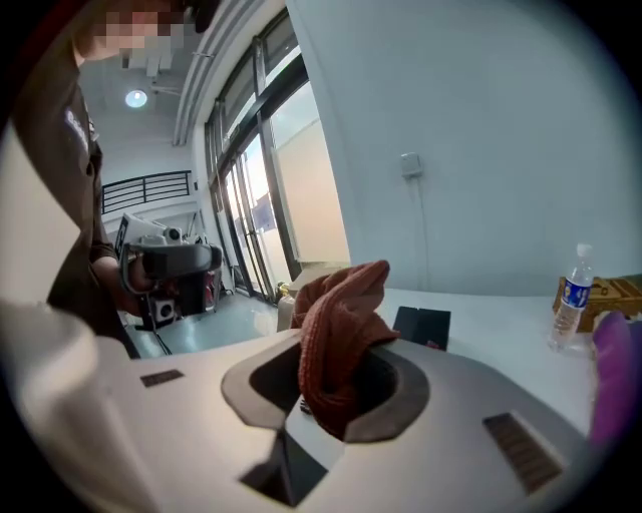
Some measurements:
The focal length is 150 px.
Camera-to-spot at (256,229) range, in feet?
Maybe 6.3 feet.

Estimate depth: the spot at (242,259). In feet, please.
The depth is 8.1 feet.

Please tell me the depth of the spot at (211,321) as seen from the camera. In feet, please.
Roughly 6.6 feet from the viewpoint.

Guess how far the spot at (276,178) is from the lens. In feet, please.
It's 4.7 feet away.

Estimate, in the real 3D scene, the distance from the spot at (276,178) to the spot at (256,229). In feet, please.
Roughly 2.6 feet in a straight line.

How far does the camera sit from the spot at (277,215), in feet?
It's roughly 4.9 feet from the lens.

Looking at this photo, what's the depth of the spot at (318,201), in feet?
About 4.0 feet.

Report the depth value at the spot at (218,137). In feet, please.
Depth: 7.1 feet.

